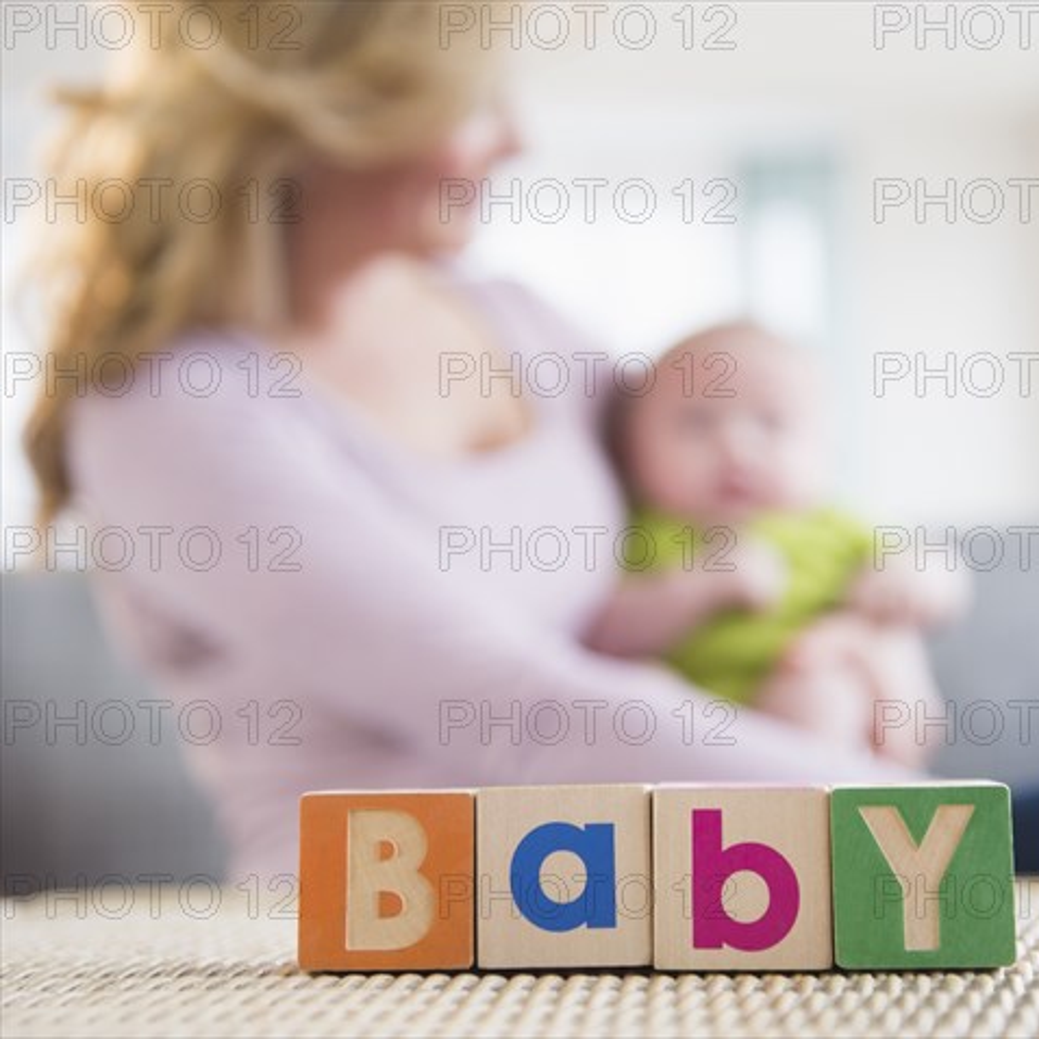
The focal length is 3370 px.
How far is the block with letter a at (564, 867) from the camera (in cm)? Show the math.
Opposite edges: (567, 785), (567, 969)
True size ≈ 3.4 cm
Size in the image = 969 - 785 = 184 px
Distance from the camera = focal length * true size / size in the image = 3370 * 3.4 / 184 = 62.3 cm
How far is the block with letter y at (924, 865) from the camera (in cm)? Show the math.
Opposite edges: (926, 784), (925, 971)
True size ≈ 3.4 cm
Size in the image = sqrt((926 - 925)^2 + (971 - 784)^2) = 187 px
Distance from the camera = focal length * true size / size in the image = 3370 * 3.4 / 187 = 61.3 cm
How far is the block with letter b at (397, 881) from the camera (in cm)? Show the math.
Opposite edges: (386, 792), (386, 972)
True size ≈ 3.4 cm
Size in the image = 972 - 792 = 180 px
Distance from the camera = focal length * true size / size in the image = 3370 * 3.4 / 180 = 63.7 cm
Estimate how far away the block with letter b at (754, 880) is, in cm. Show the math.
Opposite edges: (742, 787), (742, 972)
True size ≈ 3.4 cm
Size in the image = 972 - 787 = 185 px
Distance from the camera = focal length * true size / size in the image = 3370 * 3.4 / 185 = 61.9 cm
